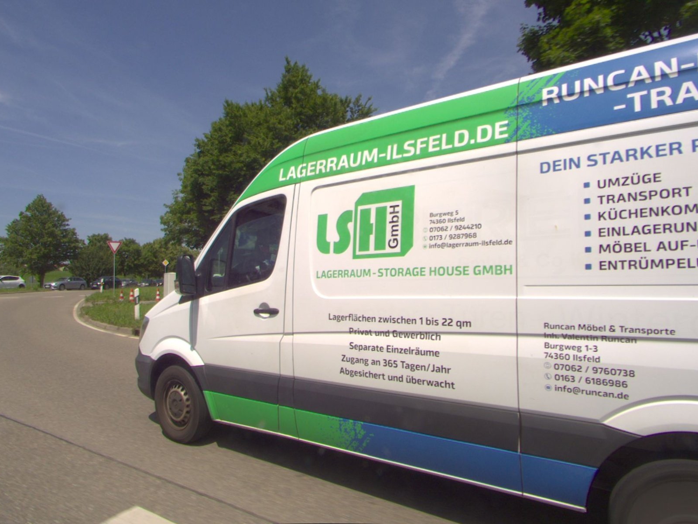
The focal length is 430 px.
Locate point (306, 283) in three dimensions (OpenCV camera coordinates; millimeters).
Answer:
(-306, 151, 3065)

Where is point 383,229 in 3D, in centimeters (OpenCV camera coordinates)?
(22, -20, 279)

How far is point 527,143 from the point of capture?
243 centimetres

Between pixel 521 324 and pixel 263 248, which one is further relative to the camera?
pixel 263 248

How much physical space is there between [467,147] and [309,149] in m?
1.21

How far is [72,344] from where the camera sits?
9.17 meters

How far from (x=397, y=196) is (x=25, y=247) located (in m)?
58.7

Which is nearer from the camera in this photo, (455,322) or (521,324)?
(521,324)

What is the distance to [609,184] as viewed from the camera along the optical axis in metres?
2.21

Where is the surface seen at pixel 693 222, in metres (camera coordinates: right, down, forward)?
(1.54, -0.17, 2.01)

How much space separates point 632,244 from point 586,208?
0.87 ft

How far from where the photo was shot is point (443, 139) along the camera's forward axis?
8.73 ft

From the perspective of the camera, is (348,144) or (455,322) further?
(348,144)

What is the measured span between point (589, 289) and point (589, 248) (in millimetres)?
195

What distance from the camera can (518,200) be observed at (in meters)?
2.42

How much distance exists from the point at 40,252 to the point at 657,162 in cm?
5901

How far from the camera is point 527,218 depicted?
7.77 ft

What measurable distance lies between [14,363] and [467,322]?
25.7 feet

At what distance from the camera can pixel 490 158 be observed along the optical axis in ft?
8.28

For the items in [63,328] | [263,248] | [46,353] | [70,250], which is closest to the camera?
[263,248]

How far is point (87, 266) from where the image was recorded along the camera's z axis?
210 ft

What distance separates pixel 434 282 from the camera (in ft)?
8.50

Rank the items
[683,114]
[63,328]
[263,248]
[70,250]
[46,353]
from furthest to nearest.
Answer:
[70,250] > [63,328] > [46,353] > [263,248] > [683,114]
